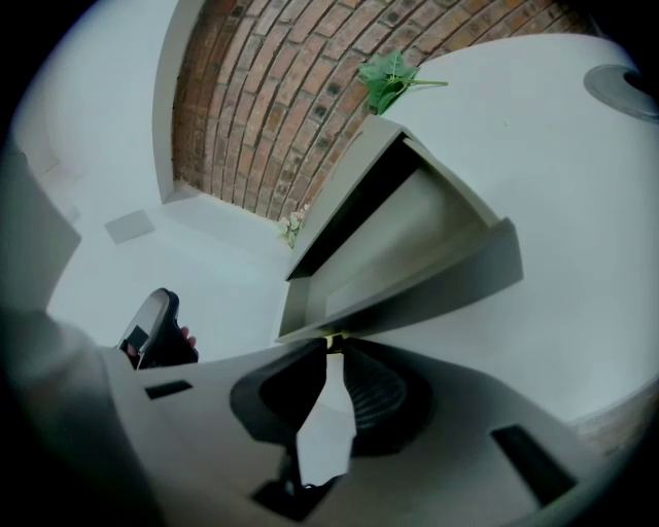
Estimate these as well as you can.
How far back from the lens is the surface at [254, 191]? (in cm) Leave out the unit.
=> 58.2
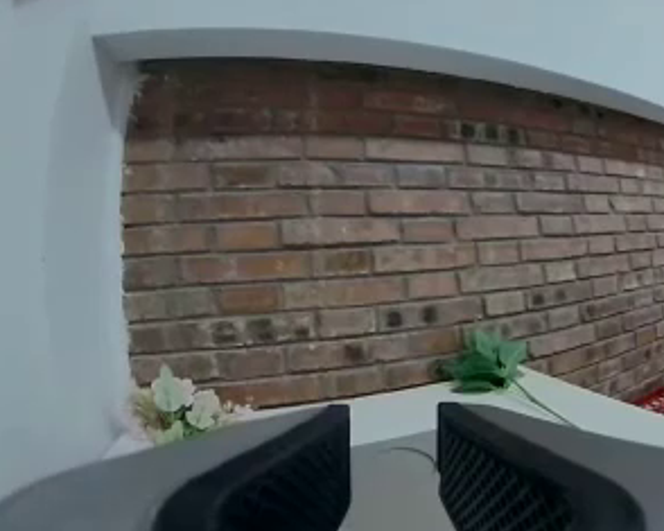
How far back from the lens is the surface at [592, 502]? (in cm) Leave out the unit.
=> 4.6
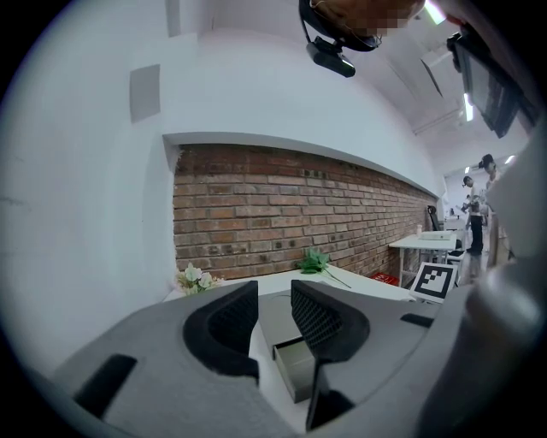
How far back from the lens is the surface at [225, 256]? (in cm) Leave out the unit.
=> 57.0
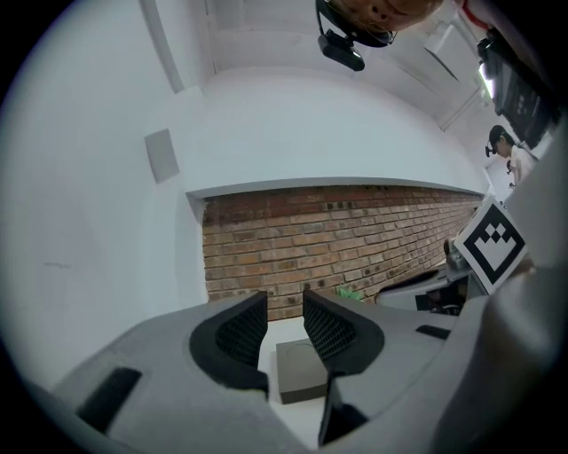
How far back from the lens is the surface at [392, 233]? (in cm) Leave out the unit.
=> 74.9
